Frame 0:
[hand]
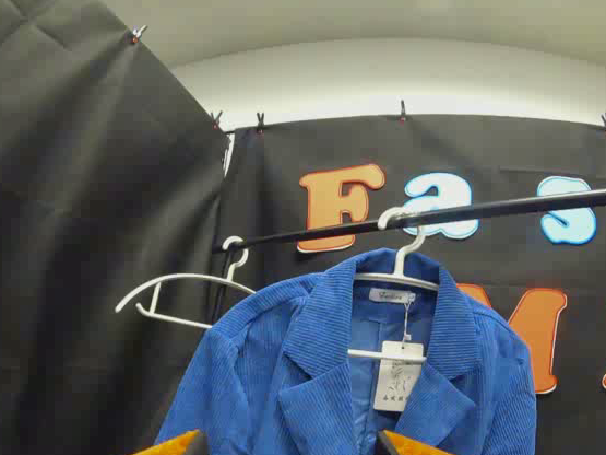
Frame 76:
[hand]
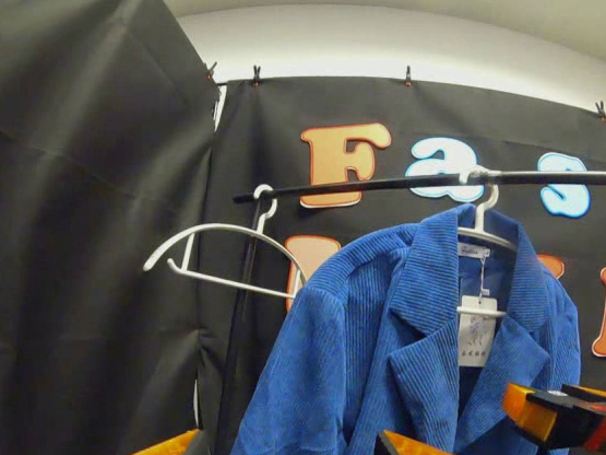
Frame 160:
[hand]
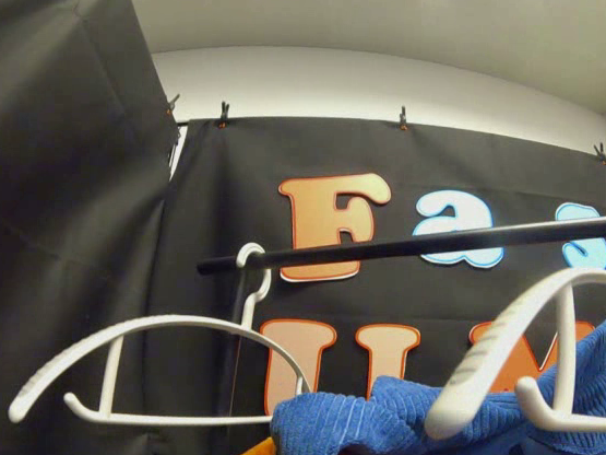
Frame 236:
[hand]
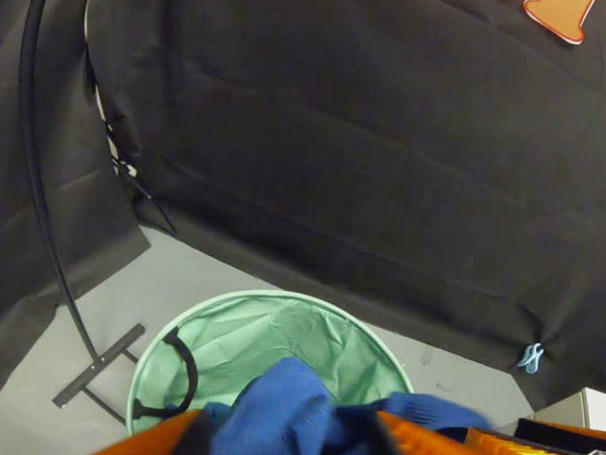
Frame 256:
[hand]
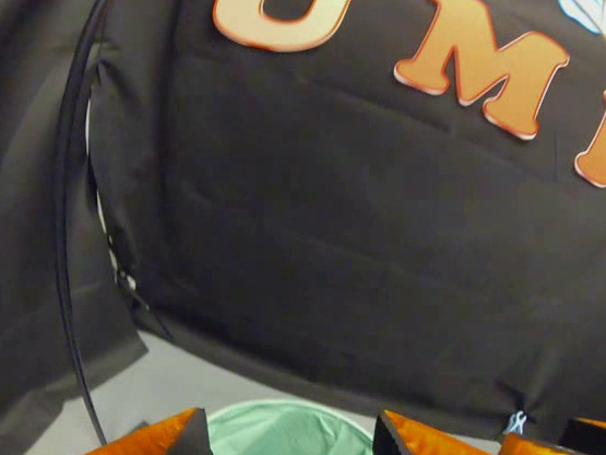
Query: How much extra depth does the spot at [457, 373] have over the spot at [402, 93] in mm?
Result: 298
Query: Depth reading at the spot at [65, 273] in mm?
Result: 345
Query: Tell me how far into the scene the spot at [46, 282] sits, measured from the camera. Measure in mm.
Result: 674
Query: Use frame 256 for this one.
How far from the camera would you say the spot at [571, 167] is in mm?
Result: 633
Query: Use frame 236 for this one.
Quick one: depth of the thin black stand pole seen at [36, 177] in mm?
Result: 307
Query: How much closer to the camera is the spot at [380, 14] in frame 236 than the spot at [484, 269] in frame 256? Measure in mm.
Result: 255
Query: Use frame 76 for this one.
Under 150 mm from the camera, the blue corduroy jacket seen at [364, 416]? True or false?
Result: false
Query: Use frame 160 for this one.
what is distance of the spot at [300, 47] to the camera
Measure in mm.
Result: 2050
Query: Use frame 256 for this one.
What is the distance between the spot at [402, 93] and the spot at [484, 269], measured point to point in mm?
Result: 503
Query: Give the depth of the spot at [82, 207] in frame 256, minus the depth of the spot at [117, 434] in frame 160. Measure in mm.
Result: 230
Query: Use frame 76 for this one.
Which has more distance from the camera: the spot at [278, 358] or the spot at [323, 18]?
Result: spot at [323, 18]
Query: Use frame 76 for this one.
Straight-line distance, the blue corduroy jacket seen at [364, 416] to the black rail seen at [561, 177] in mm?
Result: 366
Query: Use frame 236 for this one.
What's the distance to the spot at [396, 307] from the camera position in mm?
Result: 1029
